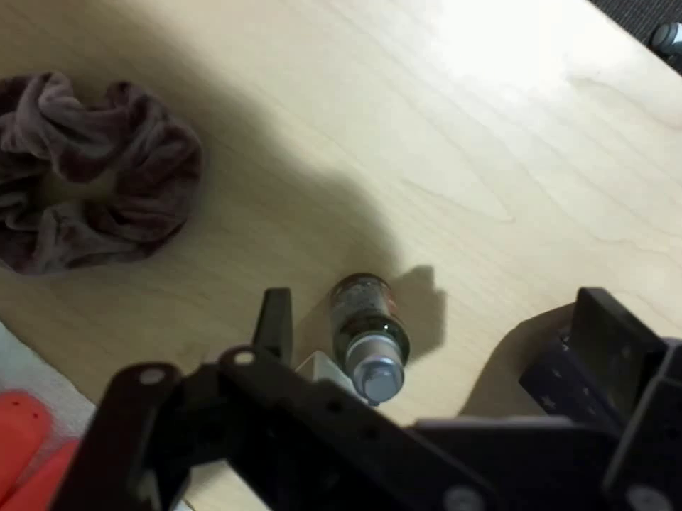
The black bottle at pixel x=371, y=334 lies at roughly 18.7 centimetres from the camera.
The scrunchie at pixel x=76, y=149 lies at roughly 18.9 centimetres from the camera.
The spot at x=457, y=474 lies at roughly 7.4 centimetres from the camera.
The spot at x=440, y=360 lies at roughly 25.6 centimetres from the camera.
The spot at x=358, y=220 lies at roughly 23.6 centimetres from the camera.
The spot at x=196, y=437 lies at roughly 11.3 centimetres from the camera.
